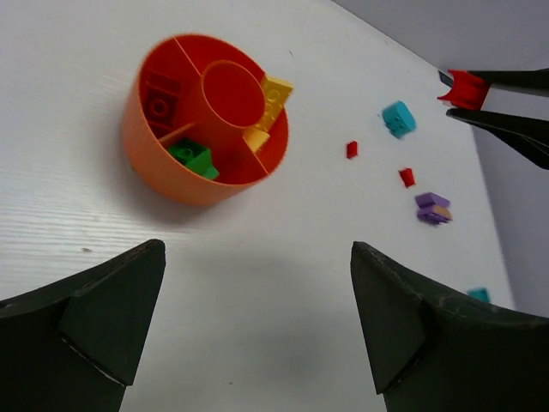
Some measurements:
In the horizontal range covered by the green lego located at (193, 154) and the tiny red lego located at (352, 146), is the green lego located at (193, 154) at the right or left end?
Left.
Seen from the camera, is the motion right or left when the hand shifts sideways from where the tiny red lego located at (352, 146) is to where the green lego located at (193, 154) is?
Left.
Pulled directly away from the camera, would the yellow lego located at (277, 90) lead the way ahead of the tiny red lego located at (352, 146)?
No.
